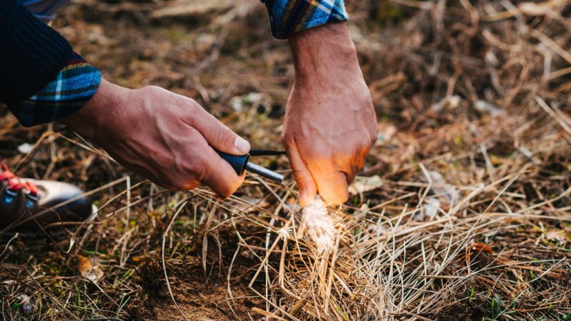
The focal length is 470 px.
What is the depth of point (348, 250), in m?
0.63
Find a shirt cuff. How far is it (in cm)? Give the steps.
Location: (61, 94)
Edge pixels: (20, 122), (96, 69)
Span in the image = sqrt((96 - 20)^2 + (122 - 69)^2) = 93 px
Actual span: about 10.5 cm
Depth = focal length * actual span / span in the image = 470 * 10.5 / 93 = 53.1 cm
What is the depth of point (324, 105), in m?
0.61
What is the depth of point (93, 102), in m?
0.54
